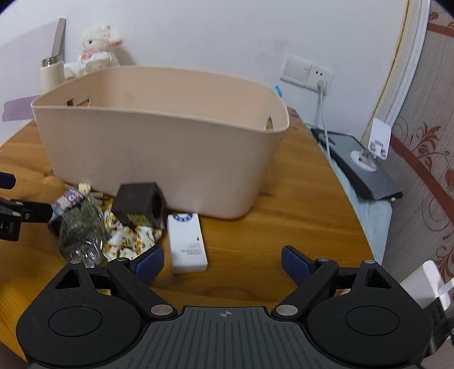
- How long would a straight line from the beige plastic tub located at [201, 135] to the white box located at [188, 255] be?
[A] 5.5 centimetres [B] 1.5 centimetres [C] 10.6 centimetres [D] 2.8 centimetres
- C
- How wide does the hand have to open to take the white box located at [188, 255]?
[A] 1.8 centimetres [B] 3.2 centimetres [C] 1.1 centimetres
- B
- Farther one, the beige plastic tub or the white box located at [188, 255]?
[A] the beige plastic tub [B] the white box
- B
